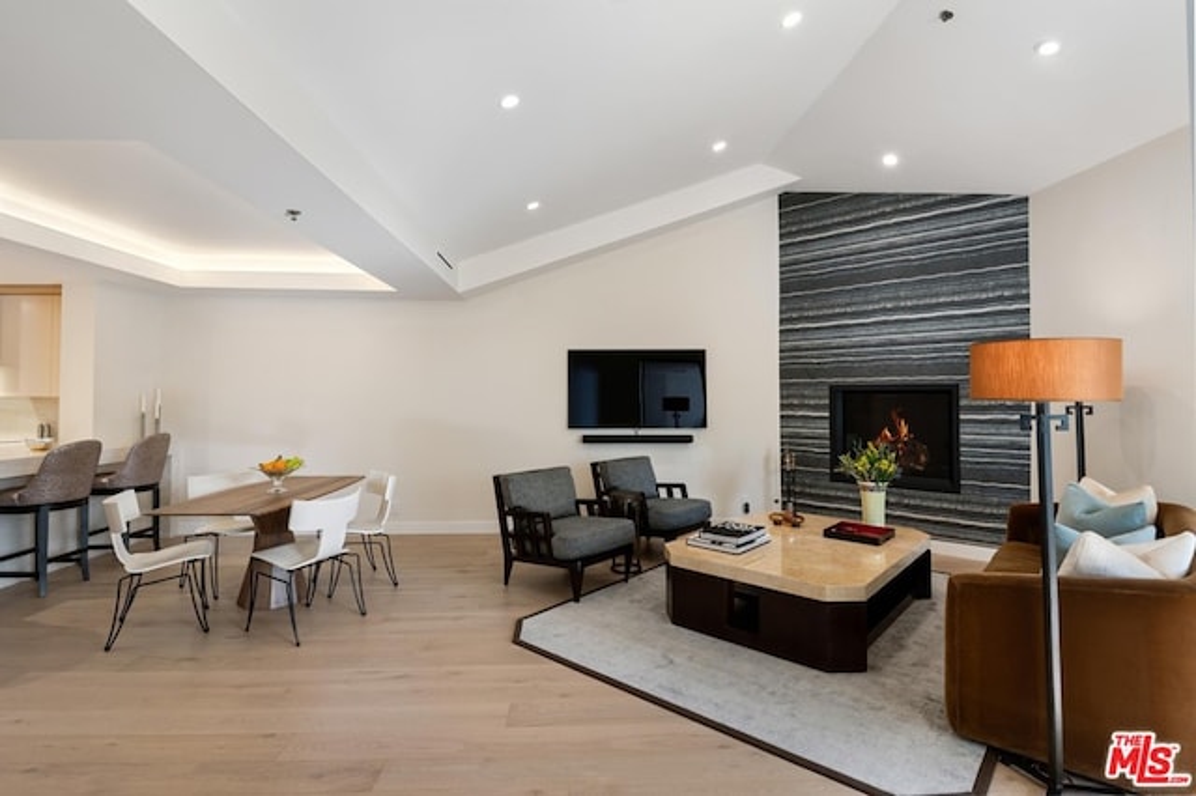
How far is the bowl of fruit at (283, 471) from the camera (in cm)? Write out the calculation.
Endpoints: (269, 481), (302, 458)
Physical span ≈ 28.0 cm
Span in the image = √((302 - 269)² + (481 - 458)²) = 40 px
Focal length ≈ 550 px
Distance from the camera = focal length × physical span / span in the image = 550 × 28.0 / 40 = 385.0 cm
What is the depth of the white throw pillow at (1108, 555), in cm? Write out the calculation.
Endpoints: (1058, 572), (1162, 576)
Physical span ≈ 39.0 cm
Span in the image = √((1162 - 1058)² + (576 - 572)²) = 104 px
Distance from the camera = focal length × physical span / span in the image = 550 × 39.0 / 104 = 206.2 cm
